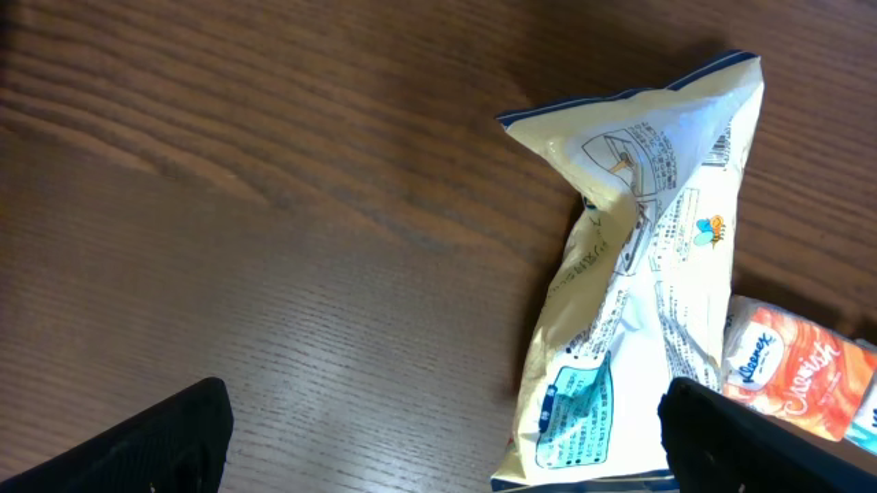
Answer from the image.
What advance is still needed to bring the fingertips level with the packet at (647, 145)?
Roughly 99 mm.
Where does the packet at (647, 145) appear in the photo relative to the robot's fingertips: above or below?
The packet at (647, 145) appears above the robot's fingertips in the photo.
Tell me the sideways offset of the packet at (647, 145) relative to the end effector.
Just about 80 mm right.
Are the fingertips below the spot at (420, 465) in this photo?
No.
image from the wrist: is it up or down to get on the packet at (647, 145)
Move the hand up.
